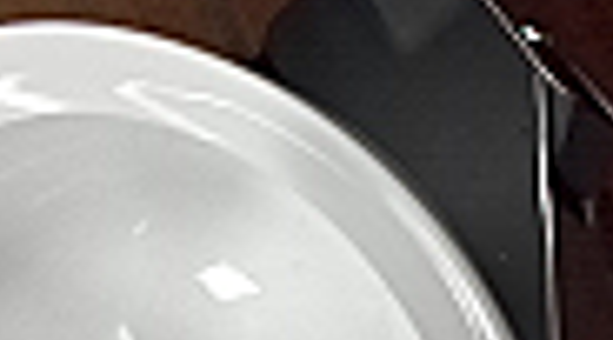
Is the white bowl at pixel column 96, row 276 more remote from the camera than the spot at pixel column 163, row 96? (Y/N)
Y

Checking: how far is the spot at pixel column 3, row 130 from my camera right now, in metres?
0.167 m

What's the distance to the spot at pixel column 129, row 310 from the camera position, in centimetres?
18.7 cm

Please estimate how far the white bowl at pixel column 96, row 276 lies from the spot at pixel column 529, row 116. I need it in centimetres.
41.3 cm

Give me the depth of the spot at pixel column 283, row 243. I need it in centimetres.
17.1 cm

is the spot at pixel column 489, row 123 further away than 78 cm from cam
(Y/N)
N

